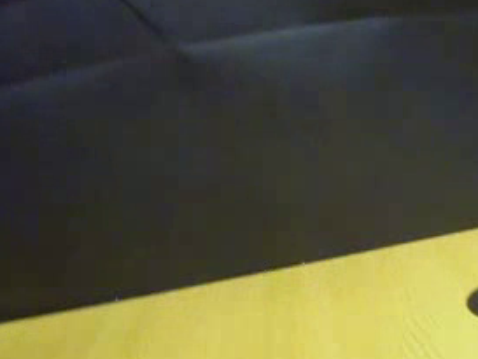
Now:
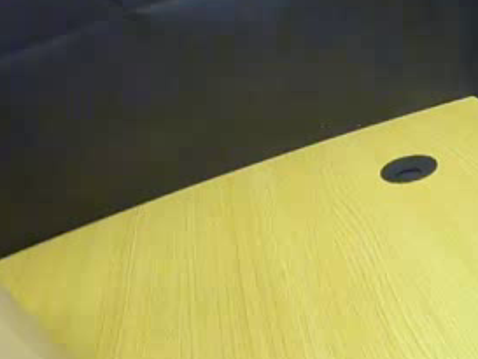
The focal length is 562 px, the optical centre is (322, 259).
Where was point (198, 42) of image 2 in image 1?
[256, 100]
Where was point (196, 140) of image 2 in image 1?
[238, 225]
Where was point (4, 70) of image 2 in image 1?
[11, 104]
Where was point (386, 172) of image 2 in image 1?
[475, 299]
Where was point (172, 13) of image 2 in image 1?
[228, 57]
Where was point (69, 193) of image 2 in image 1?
[74, 266]
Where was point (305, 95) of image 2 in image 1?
[383, 183]
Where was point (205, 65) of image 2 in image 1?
[262, 130]
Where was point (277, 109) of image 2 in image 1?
[345, 197]
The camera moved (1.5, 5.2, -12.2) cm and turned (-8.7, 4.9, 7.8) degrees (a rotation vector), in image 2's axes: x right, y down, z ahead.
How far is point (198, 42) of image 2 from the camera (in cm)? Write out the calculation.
In image 1: (256, 100)
Lens distortion: too large to triangulate
Estimated depth ≈ 49.3 cm
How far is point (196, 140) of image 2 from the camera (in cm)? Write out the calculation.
In image 1: (238, 225)
Lens distortion: too large to triangulate
Estimated depth ≈ 56.6 cm
